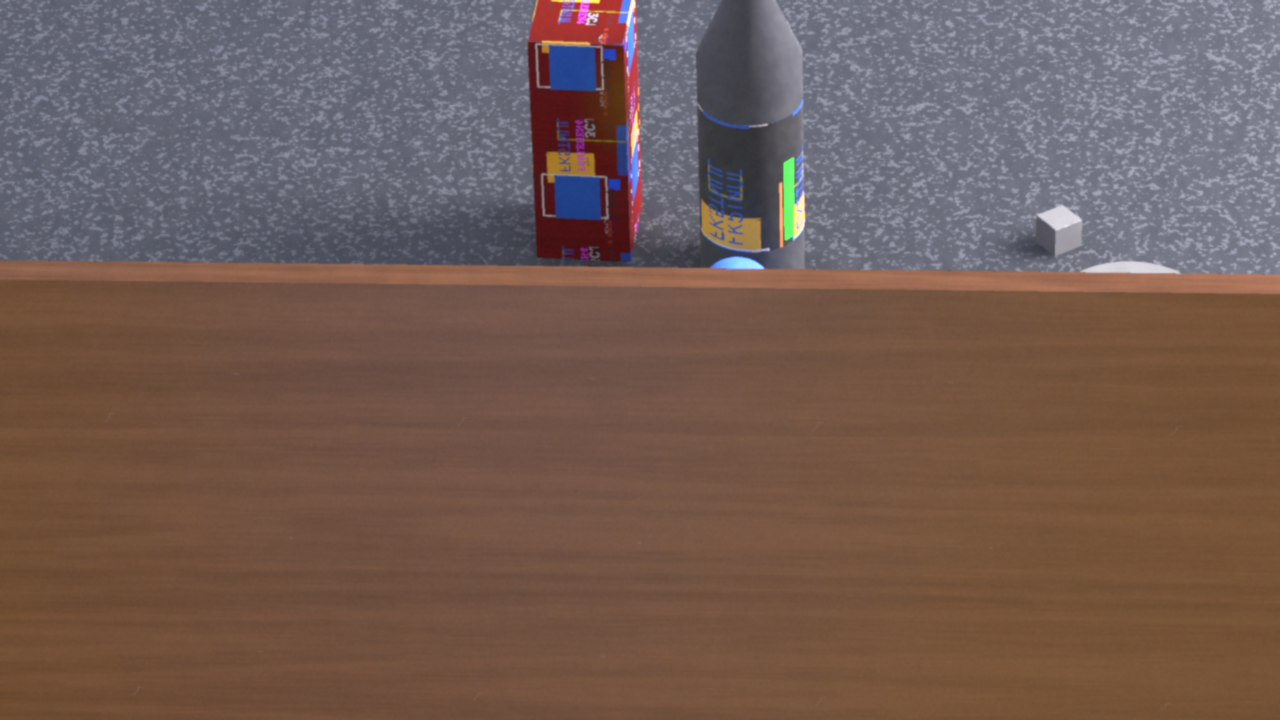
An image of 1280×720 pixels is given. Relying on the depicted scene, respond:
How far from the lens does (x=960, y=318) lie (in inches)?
130.77

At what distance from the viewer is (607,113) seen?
4024 millimetres

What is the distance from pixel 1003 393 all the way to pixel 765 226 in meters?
0.69

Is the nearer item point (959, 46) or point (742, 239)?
point (742, 239)

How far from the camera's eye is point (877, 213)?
414.3 centimetres

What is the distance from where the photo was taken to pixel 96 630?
350.0 centimetres

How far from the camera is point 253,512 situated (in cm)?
343.8

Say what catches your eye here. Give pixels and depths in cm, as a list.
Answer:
- block (1058,230): 407.9 cm

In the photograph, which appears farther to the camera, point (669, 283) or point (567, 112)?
point (567, 112)

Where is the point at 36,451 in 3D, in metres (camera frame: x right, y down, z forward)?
(-0.369, 0.056, 3.419)

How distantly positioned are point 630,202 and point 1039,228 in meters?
0.30

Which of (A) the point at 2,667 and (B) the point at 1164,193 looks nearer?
(A) the point at 2,667

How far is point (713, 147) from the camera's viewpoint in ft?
13.11

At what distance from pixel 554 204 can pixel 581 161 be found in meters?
0.04

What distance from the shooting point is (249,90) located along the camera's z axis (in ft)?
14.10

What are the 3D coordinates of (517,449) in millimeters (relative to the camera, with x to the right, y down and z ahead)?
(-75, 54, 3398)

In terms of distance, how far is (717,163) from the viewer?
4001mm

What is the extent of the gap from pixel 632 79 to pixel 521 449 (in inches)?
27.92
